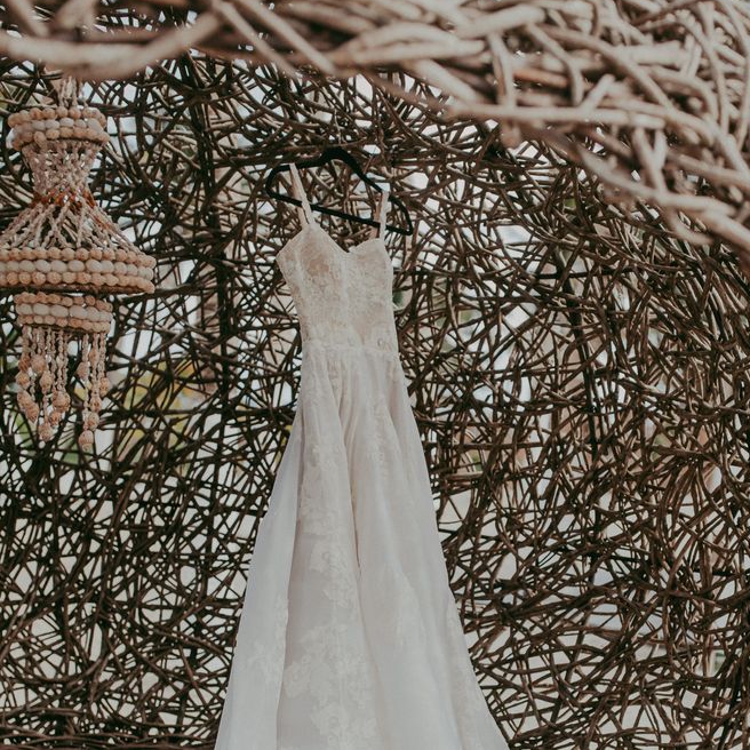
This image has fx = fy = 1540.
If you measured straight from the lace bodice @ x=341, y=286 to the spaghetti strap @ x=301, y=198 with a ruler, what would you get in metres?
0.28
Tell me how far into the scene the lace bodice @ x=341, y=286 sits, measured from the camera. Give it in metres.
4.53
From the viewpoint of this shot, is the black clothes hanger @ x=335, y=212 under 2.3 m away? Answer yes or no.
no
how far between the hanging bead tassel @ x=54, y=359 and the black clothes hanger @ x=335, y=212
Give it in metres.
1.01
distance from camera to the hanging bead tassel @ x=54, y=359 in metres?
4.86
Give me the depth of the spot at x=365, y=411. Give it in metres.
4.52
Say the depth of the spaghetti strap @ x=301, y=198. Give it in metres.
4.49
